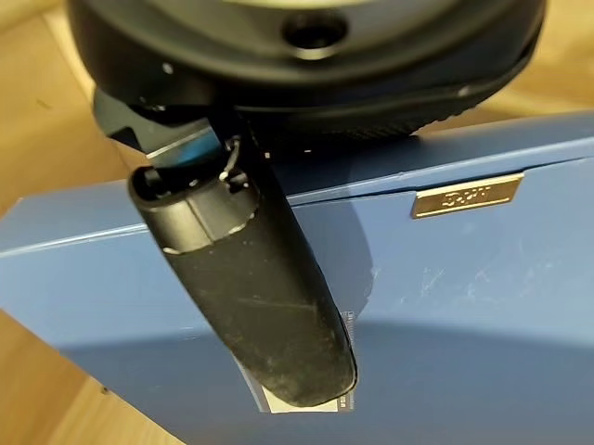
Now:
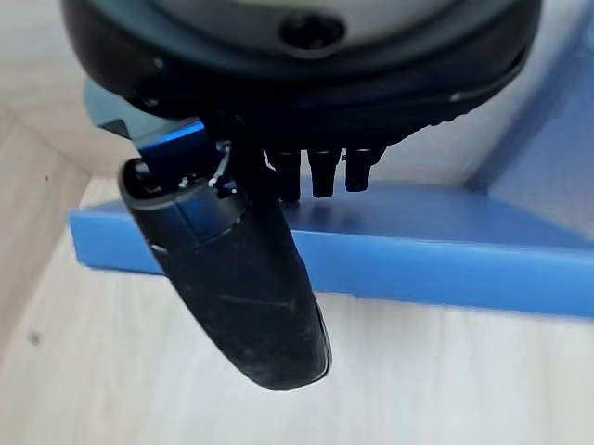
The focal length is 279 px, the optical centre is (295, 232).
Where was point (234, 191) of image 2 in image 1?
on the gripper
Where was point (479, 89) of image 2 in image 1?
on the gripper
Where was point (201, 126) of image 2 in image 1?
on the gripper
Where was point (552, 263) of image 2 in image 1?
out of view
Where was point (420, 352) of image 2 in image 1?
out of view
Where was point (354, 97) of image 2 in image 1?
on the gripper
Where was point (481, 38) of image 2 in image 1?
on the gripper
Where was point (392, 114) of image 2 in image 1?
on the gripper
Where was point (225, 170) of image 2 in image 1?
on the gripper
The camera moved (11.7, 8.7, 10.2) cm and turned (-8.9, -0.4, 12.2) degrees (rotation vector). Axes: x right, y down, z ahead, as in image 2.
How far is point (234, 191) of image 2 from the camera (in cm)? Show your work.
Same point in image 1: it moves with the camera, so can't triangulate
Depth: about 5.6 cm
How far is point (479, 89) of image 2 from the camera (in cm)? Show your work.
Same point in image 1: it moves with the camera, so can't triangulate
Depth: about 5.0 cm
